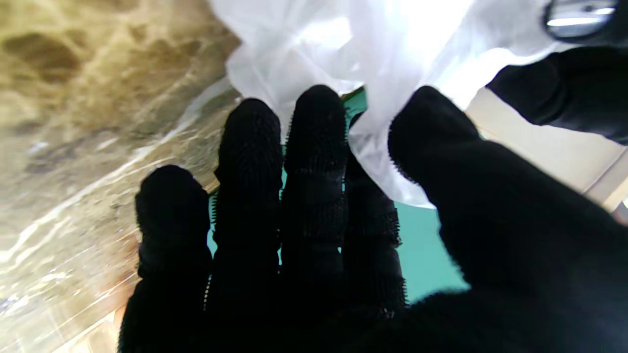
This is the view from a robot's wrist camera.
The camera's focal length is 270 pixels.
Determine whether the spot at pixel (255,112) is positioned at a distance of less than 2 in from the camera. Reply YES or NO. NO
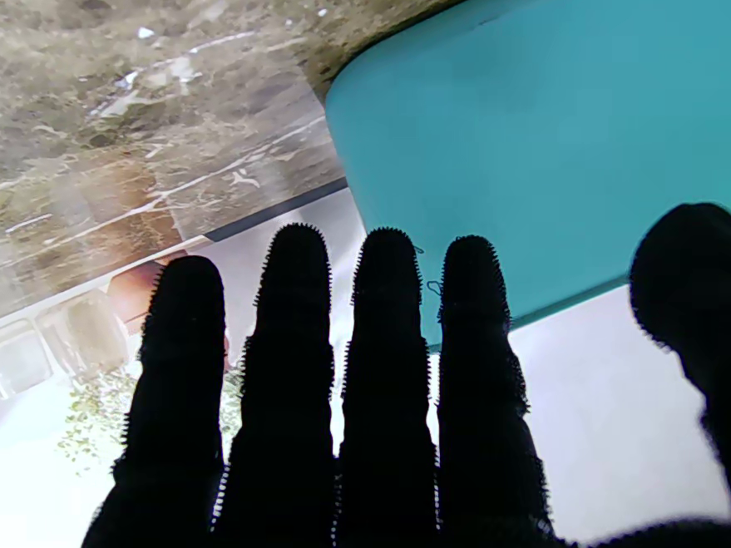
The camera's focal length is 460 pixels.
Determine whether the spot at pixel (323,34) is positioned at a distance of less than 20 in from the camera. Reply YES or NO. YES
